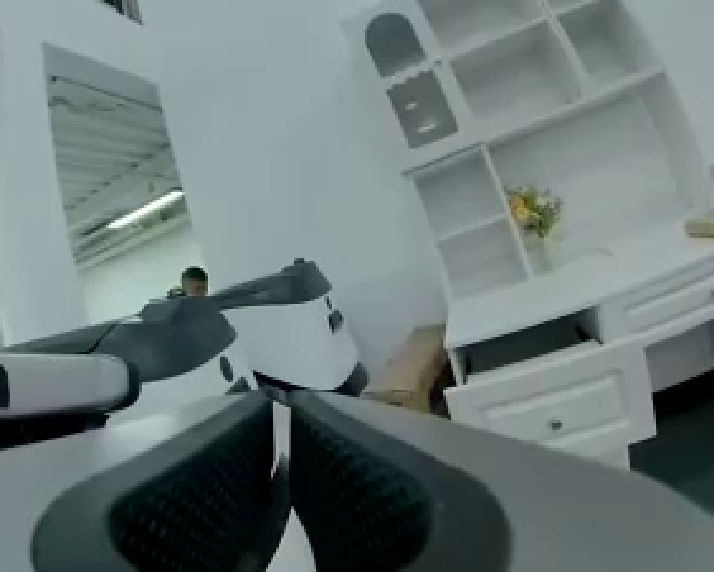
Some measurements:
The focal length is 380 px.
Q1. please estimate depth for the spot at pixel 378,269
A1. 171.6 cm

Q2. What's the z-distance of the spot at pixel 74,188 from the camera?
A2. 315.4 cm

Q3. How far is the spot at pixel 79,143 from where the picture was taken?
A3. 240.2 cm

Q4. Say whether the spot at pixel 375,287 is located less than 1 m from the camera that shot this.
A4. no

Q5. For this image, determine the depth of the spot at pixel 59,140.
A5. 223.0 cm

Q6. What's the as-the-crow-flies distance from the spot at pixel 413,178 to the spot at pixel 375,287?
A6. 54.7 cm

